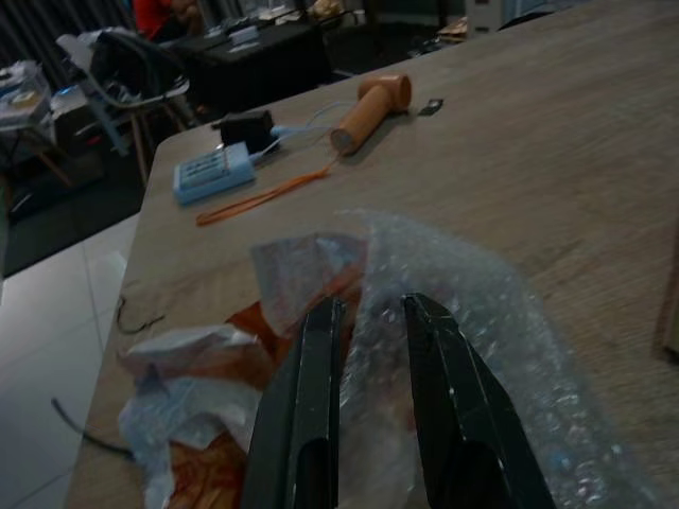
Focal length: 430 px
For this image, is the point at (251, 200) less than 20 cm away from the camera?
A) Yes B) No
B) No
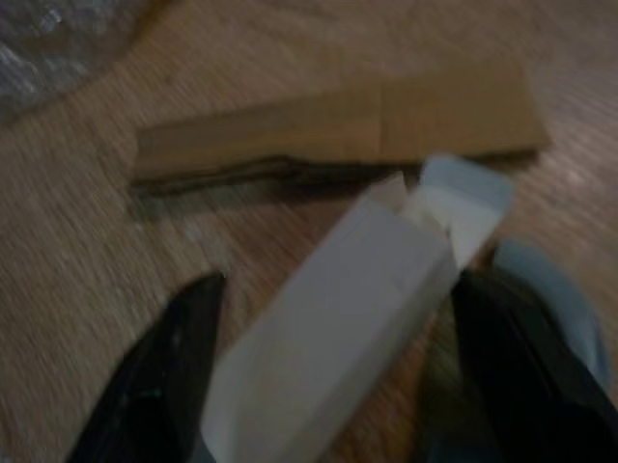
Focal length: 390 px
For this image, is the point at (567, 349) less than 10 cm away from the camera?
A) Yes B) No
A) Yes
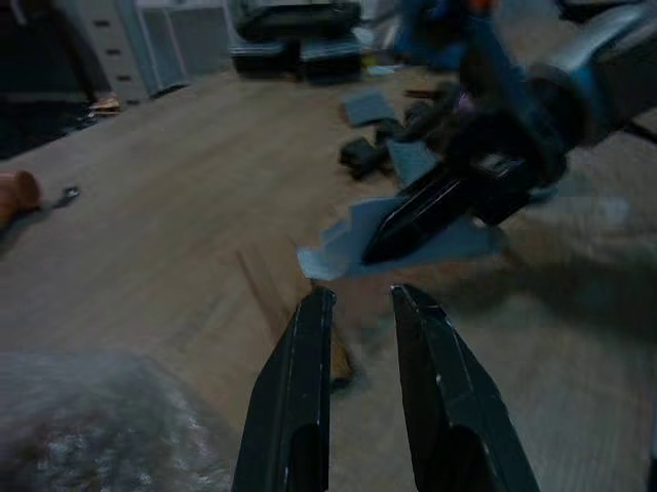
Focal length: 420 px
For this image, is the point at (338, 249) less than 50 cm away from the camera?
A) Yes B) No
A) Yes
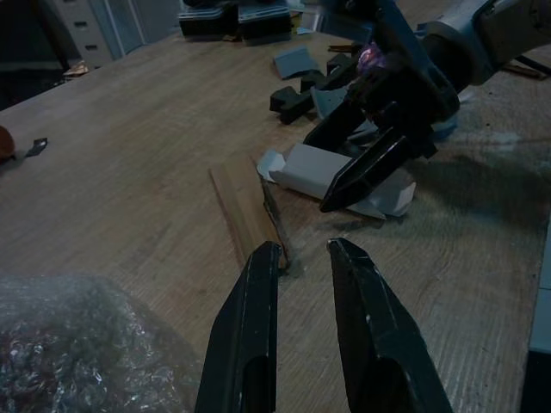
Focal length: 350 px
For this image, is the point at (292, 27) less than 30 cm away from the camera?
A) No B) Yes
A) No
